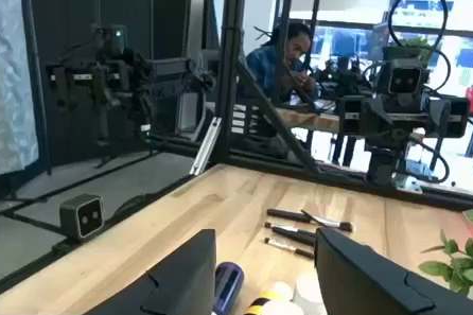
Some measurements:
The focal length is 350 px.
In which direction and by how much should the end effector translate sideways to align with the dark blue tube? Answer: Left 2.1 centimeters.
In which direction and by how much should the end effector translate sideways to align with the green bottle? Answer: Right 3.5 centimeters.
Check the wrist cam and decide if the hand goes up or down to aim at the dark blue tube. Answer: Down.
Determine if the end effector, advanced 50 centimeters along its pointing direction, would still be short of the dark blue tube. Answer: No.
